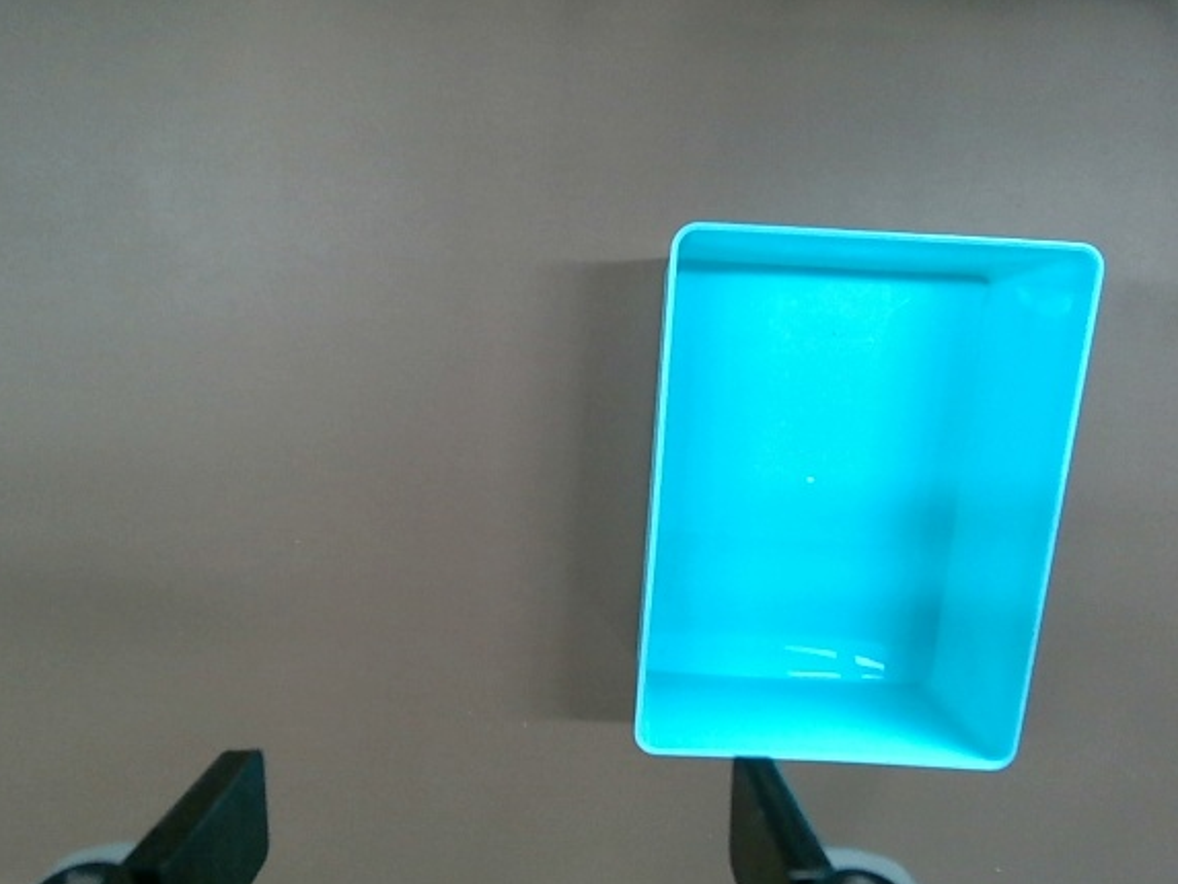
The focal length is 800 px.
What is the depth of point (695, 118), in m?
0.524
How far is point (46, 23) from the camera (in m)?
0.518
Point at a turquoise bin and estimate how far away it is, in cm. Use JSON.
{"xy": [870, 389], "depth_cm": 55.2}
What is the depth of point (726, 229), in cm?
45.0
